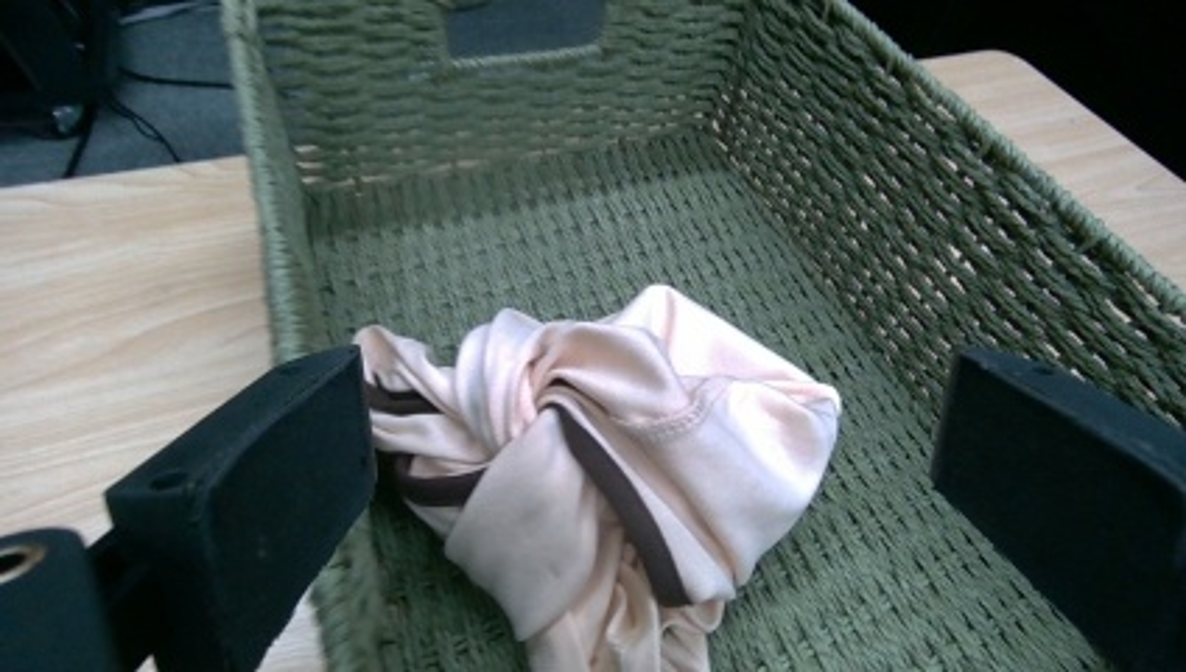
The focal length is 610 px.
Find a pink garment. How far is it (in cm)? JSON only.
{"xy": [611, 471], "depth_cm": 18.1}
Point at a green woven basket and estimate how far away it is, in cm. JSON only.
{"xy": [725, 155], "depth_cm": 38.2}
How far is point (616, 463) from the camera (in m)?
0.181
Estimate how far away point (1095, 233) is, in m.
0.203
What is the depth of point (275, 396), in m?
0.074
